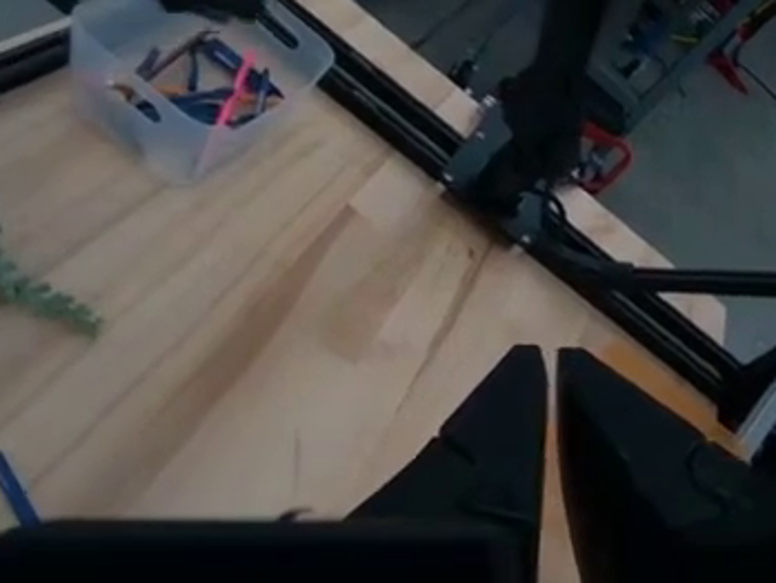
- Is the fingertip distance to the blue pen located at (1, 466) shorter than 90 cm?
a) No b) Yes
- b
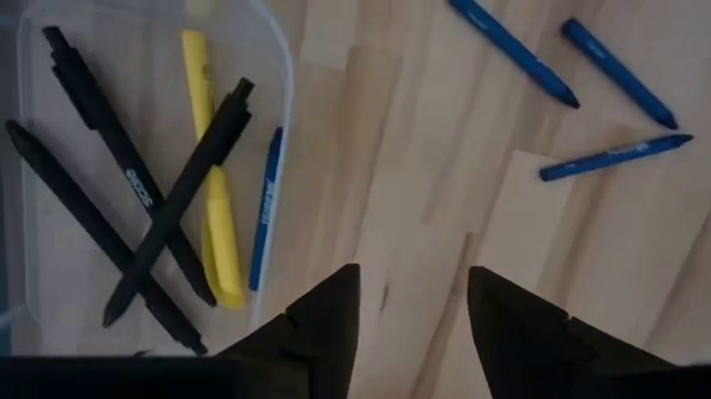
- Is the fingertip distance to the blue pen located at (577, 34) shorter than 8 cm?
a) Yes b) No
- b
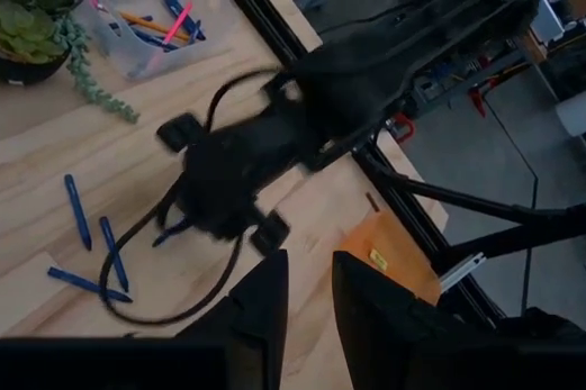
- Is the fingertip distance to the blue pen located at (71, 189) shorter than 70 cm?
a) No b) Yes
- b
